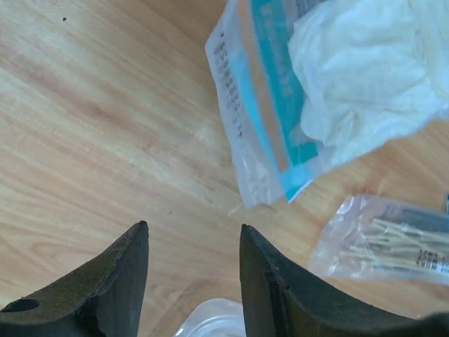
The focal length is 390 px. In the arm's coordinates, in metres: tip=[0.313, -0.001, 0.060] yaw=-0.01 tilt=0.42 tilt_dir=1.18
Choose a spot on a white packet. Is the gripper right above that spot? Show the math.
White packet: pixel (389, 239)
Where the gripper would land: (175, 172)
Offset right in the picture ≈ 0.134 m
Offset up in the picture ≈ -0.055 m
Picture right, in the arm's axes = (cos(yaw), sin(yaw)) = (cos(-0.01), sin(-0.01)) = (1.000, -0.010)
Picture up, in the arm's axes = (-sin(yaw), cos(yaw)) = (0.010, 1.000)
Move = offset right · picture right + offset up · picture up = 0.134 · (1.000, -0.010) + (-0.055) · (0.010, 1.000) = (0.133, -0.056) m
Target = tip + move = (0.313, -0.001) + (0.133, -0.056) = (0.446, -0.057) m
Length of the move = √(0.133² + (-0.056)²) = 0.144 m
Lined up (within 0.02 m)? 0.144 ≥ 0.02, so no
